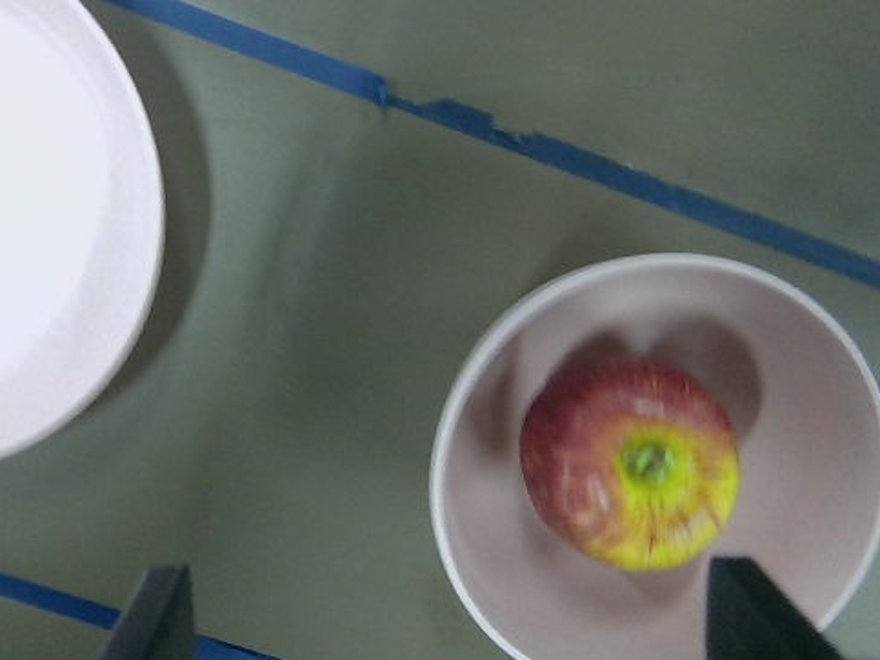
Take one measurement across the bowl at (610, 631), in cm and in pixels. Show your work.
Actual size ≈ 14.8 cm
Edge pixels: (456, 587), (860, 354)
Size in pixels = √((860 - 456)² + (587 - 354)²) = 466 px
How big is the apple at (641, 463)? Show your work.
Actual size ≈ 7.0 cm
Edge pixels: (520, 463), (737, 463)
Size in pixels = 737 - 520 = 217 px
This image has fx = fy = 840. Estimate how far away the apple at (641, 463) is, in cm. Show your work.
Depth = focal length × actual size / size in pixels = 840 × 7.0 / 217 = 27.1 cm
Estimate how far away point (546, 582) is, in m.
0.318
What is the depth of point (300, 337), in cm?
32.8
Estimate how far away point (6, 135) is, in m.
0.310
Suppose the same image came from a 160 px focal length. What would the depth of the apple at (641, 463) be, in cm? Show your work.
Depth = focal length × actual size / size in pixels = 160 × 7.0 / 217 = 5.2 cm
